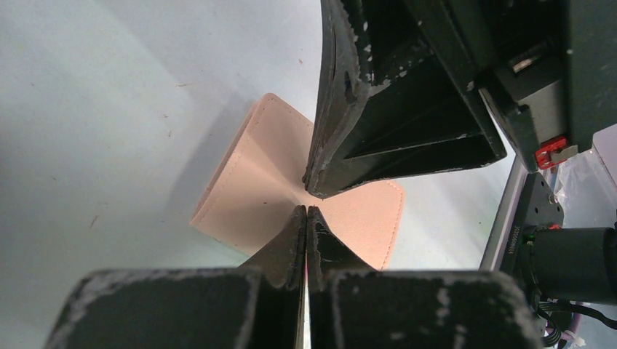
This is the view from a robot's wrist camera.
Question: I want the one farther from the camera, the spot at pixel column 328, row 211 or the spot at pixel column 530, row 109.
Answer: the spot at pixel column 328, row 211

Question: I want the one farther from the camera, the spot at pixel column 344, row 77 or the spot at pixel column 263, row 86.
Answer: the spot at pixel column 263, row 86

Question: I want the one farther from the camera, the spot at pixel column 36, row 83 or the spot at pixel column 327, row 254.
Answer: the spot at pixel column 36, row 83

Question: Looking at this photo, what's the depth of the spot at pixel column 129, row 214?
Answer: 13.2 cm

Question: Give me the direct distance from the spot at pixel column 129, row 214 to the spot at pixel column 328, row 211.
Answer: 9.1 cm

